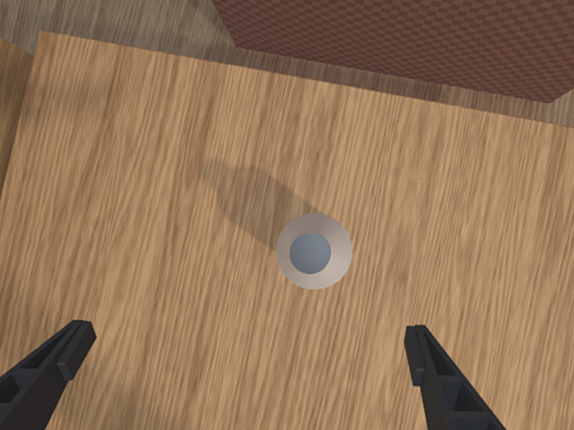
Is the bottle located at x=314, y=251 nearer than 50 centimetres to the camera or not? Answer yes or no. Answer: yes
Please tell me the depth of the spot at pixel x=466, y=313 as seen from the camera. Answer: 46.9 centimetres
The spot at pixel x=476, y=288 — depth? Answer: 46.9 centimetres
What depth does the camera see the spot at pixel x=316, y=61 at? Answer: 129.0 centimetres
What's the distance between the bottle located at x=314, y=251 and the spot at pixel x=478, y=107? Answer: 110.8 centimetres
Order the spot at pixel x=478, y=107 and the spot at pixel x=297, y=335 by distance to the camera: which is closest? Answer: the spot at pixel x=297, y=335
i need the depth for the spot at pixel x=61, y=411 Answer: 51.8 centimetres
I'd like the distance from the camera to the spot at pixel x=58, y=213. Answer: 53.1 centimetres
